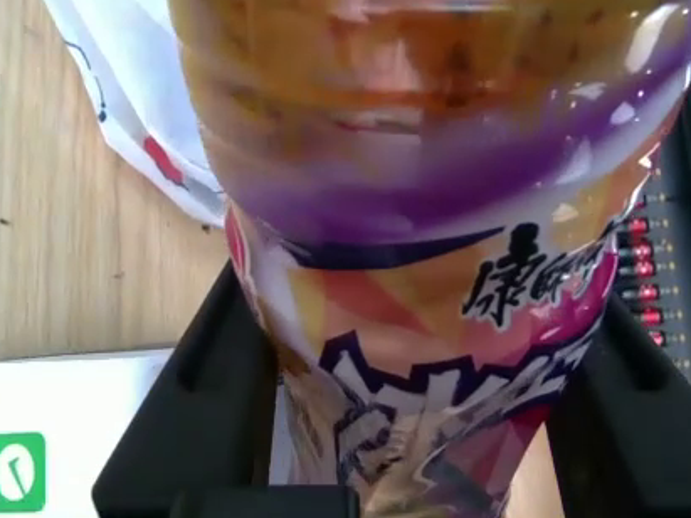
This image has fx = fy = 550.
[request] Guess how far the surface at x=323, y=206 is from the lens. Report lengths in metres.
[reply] 0.062
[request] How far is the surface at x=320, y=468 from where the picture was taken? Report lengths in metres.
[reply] 0.098
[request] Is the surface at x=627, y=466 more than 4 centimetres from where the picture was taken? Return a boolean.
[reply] true
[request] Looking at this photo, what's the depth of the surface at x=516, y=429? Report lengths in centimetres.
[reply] 8.8
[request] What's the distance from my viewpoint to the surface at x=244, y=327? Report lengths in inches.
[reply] 3.7
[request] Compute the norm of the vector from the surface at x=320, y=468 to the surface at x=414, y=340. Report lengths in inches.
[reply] 1.5
